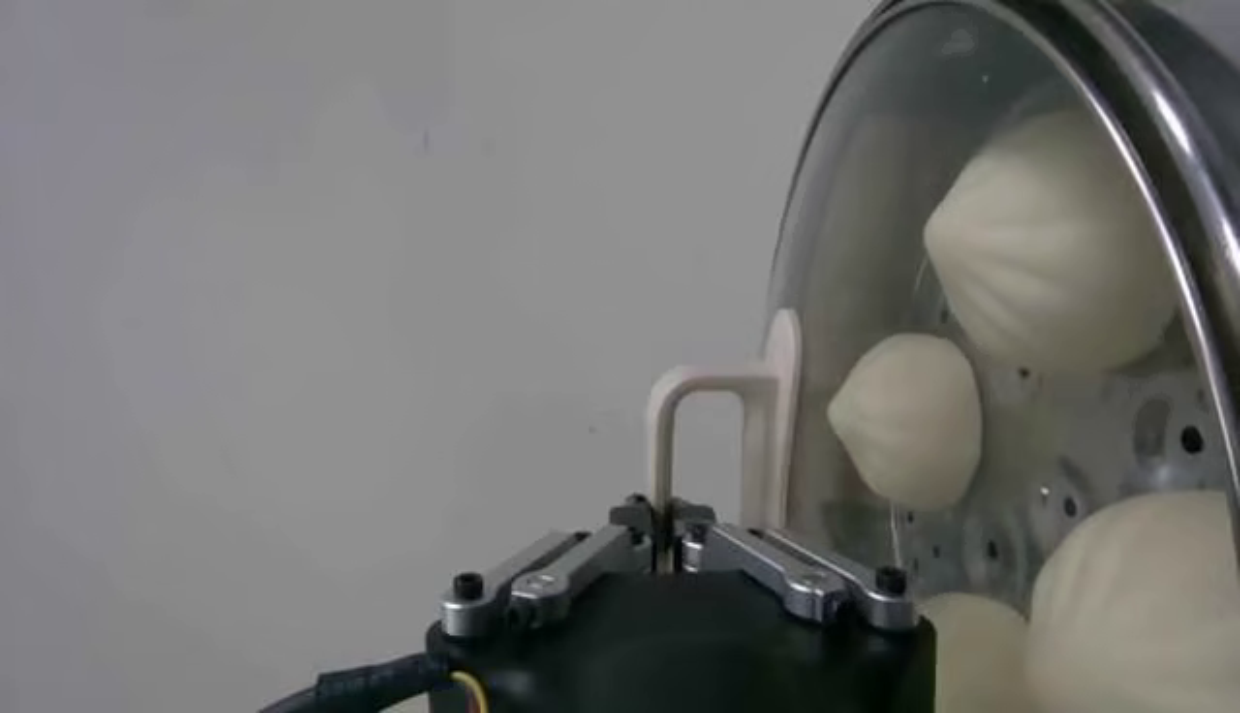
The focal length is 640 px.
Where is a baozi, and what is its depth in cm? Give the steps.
Pixel: (905, 407)
Edge pixels: (853, 459), (976, 389)
Size in pixels = √((976 - 853)² + (459 - 389)²) = 142 px
Physical size ≈ 5.9 cm
Distance = focal length × physical size / size in pixels = 640 × 5.9 / 142 = 26.6 cm
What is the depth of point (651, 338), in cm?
49.5
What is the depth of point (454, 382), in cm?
50.2
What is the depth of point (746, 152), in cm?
46.5
